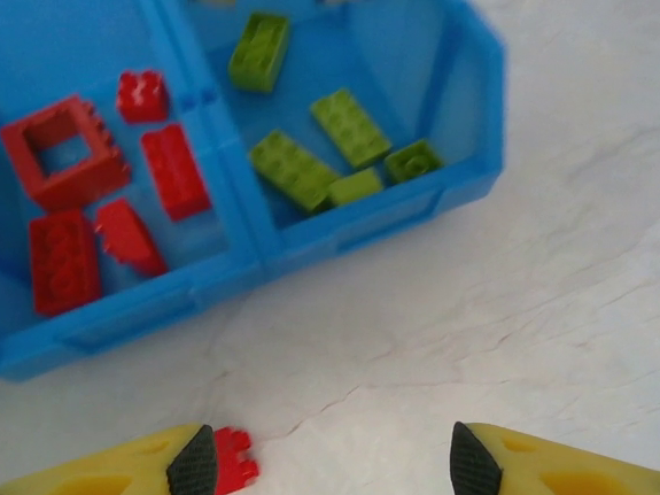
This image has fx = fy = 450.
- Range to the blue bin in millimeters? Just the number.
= 279
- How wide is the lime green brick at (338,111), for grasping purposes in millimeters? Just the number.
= 32
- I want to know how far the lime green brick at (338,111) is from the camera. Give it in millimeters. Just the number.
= 330
